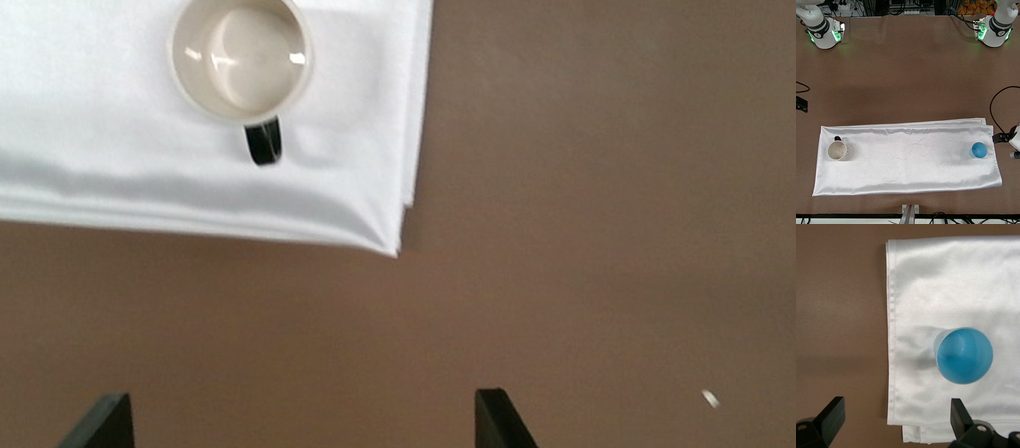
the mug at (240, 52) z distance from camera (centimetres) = 46
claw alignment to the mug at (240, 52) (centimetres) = 7 left, then 13 up
